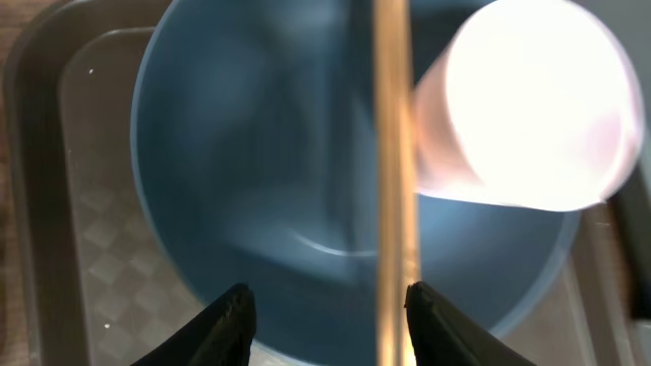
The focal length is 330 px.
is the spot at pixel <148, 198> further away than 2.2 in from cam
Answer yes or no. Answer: yes
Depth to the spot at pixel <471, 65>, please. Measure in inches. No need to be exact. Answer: 4
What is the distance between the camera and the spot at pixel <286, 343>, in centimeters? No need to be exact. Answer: 13
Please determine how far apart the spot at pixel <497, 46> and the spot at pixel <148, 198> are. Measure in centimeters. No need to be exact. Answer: 14
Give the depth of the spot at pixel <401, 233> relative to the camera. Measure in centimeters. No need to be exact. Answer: 13
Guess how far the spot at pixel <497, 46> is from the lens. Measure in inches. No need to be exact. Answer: 5
